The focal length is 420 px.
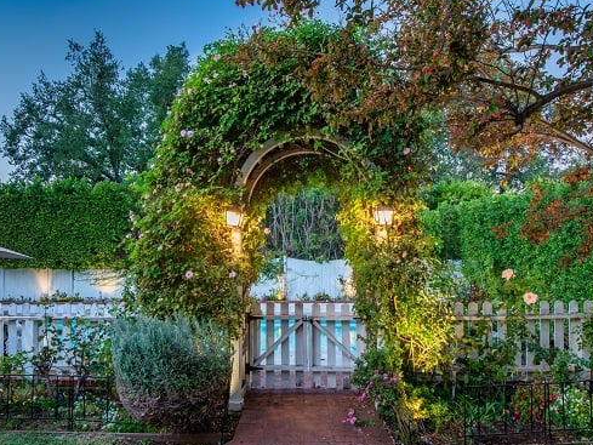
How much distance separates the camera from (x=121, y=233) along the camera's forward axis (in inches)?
440

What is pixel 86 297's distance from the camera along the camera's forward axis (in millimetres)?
11203

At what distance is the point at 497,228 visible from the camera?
16.0 feet

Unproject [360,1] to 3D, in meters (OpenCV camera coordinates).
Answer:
(0.41, -1.41, 2.84)

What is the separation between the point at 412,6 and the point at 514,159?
2053mm

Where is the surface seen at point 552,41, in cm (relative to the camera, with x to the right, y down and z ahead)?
(199, -140, 345)

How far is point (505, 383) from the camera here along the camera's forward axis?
11.9 feet

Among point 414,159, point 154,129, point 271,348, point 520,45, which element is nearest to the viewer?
point 520,45

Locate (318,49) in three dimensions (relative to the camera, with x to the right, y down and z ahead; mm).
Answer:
(199, -1613, 4088)

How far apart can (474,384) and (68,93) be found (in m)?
20.9

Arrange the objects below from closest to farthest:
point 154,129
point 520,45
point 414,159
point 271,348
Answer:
point 520,45, point 414,159, point 271,348, point 154,129

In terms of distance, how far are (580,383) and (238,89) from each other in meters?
4.39

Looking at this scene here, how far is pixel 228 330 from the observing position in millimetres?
4095

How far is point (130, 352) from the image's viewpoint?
10.6ft

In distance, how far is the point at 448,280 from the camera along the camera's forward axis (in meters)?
3.95

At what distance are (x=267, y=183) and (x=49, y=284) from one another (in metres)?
9.02

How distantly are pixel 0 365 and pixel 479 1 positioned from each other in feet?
18.3

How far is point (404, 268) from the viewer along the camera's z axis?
12.5 ft

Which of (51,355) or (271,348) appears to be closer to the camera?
(51,355)

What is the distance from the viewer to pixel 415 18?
11.5 ft

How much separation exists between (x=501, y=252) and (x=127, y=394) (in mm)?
8749

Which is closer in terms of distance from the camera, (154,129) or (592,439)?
(592,439)
